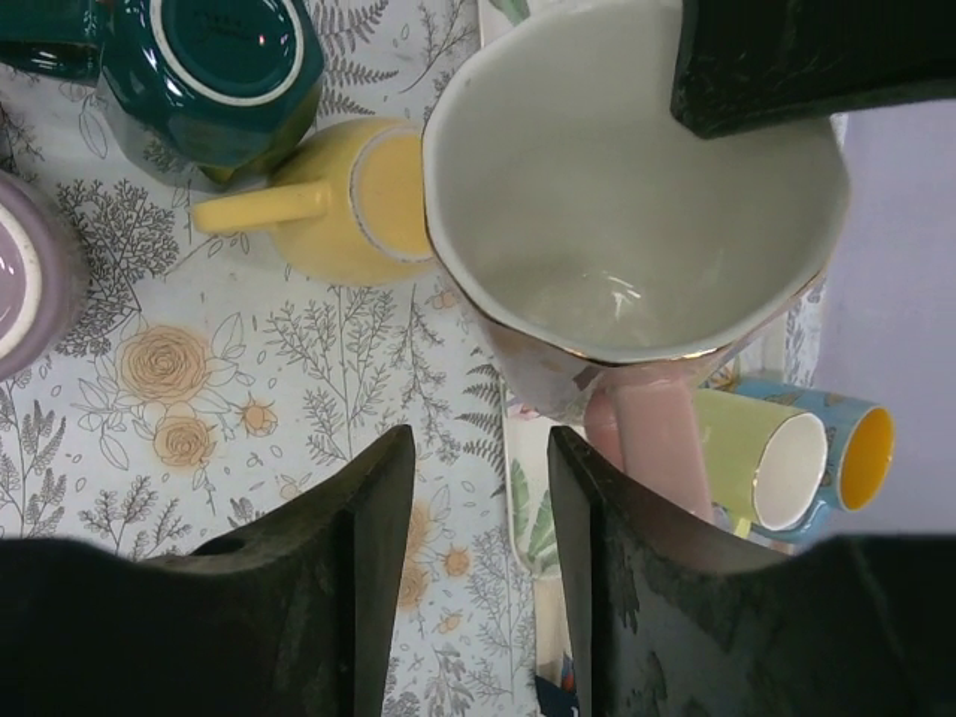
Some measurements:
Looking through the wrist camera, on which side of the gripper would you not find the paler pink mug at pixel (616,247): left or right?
left
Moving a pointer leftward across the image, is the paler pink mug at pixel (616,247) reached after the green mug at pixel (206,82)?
no
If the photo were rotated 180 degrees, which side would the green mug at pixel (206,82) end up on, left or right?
right
